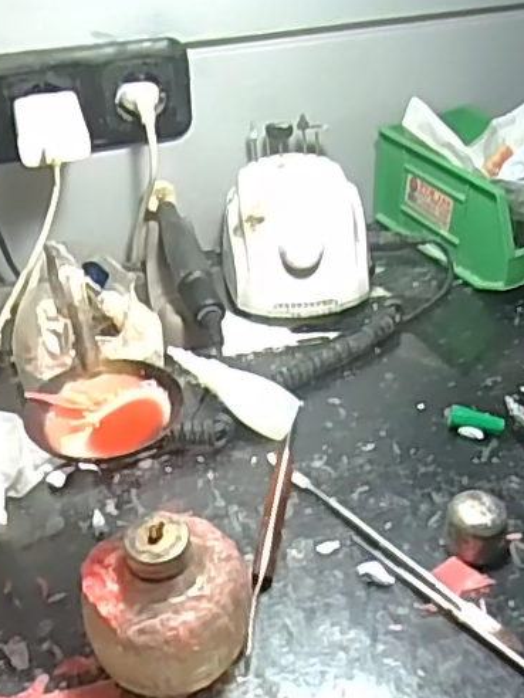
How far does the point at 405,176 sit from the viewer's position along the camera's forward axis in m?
0.66

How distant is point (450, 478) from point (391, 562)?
7.3 cm

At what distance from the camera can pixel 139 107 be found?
597mm

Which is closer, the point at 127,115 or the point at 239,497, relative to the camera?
the point at 239,497

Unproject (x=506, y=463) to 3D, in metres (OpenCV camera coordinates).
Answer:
(0.143, 0.067, 0.484)

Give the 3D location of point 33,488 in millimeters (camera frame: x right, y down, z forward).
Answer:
(-132, 81, 474)

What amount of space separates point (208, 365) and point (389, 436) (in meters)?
0.12

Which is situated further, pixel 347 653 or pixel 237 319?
pixel 237 319

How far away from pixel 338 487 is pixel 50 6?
39.3 cm

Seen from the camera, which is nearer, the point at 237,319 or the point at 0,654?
the point at 0,654

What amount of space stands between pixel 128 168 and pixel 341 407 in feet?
0.90

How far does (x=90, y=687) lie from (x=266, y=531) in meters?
0.12

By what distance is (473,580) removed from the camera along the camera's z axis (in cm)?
41.5

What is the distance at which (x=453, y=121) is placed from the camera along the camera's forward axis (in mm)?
700

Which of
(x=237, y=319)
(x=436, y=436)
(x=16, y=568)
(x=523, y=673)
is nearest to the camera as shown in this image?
(x=523, y=673)

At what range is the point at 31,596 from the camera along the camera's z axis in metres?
0.42

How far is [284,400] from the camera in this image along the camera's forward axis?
50.6 centimetres

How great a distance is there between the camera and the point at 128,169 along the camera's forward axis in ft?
2.13

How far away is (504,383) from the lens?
54.4 centimetres

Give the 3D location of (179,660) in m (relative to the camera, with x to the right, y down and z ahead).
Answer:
(-0.035, 0.133, 0.355)

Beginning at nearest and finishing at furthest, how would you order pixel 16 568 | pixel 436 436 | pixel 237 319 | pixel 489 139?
pixel 16 568, pixel 436 436, pixel 237 319, pixel 489 139

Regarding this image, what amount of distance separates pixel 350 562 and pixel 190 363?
5.93 inches

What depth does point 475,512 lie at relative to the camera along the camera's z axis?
0.42 meters
